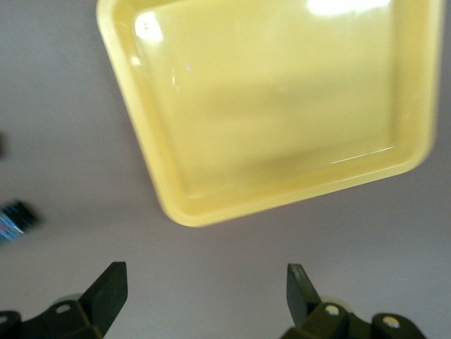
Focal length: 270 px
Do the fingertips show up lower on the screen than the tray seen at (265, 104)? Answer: Yes.
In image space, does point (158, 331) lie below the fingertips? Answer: Yes.
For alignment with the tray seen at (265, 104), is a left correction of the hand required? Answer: No.
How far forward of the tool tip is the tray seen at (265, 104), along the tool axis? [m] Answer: 0.165 m.
